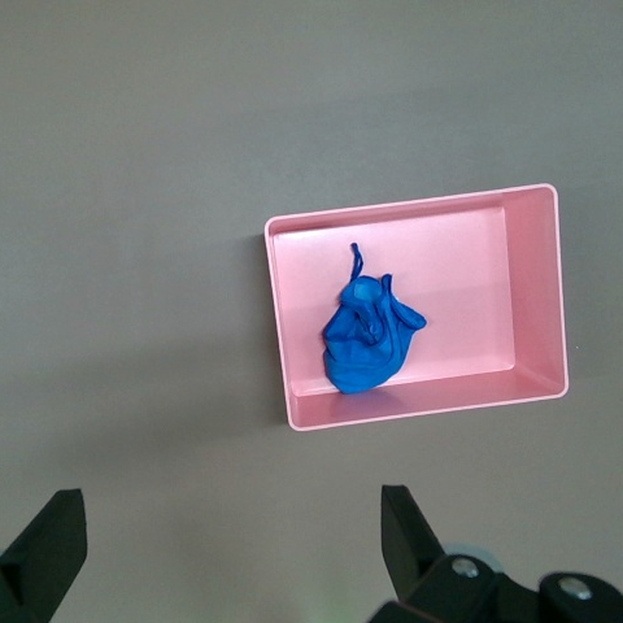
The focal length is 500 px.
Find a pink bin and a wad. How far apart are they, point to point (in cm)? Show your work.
Pink bin: pixel (418, 225), depth ≈ 63.5 cm
Wad: pixel (367, 335), depth ≈ 61.1 cm
Gap in the image plane ≈ 15.5 cm
Depth gap = 63.5 - 61.1 = 2.4 cm
Total distance = √(gap in the image plane² + depth gap²) = √(15.5² + 2.4²) = 15.7 cm
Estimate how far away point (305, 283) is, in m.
0.643
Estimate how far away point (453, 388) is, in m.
0.626
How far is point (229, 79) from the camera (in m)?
0.617
